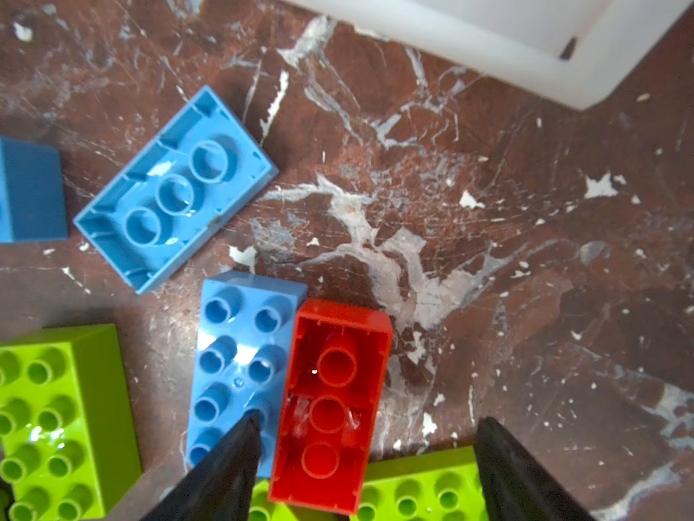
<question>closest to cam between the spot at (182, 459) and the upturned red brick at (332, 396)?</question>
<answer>upturned red brick at (332, 396)</answer>
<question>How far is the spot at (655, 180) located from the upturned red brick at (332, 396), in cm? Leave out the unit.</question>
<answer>14.0</answer>
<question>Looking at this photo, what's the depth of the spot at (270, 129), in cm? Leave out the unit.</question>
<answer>11.1</answer>
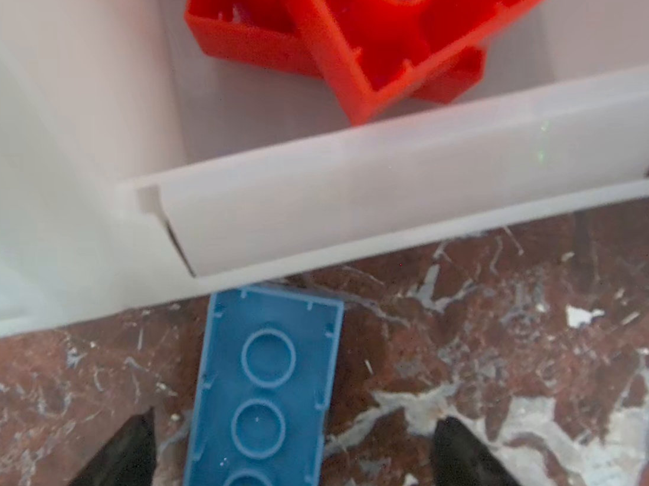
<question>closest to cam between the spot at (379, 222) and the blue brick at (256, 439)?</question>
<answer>spot at (379, 222)</answer>
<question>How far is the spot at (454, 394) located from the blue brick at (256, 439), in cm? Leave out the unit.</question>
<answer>5.3</answer>
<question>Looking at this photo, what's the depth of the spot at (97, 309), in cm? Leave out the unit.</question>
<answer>7.4</answer>
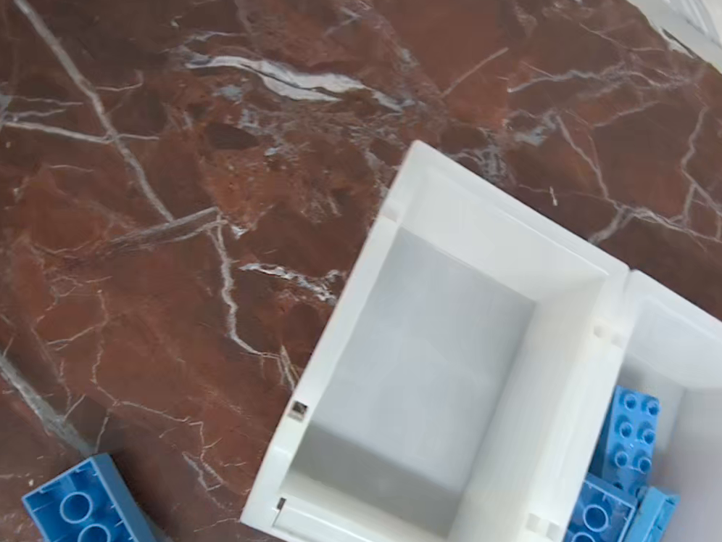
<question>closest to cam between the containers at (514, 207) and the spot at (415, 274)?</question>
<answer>containers at (514, 207)</answer>
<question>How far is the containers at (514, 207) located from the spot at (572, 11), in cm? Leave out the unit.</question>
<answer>20.4</answer>
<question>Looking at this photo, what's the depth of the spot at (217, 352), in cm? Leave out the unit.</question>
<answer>27.4</answer>
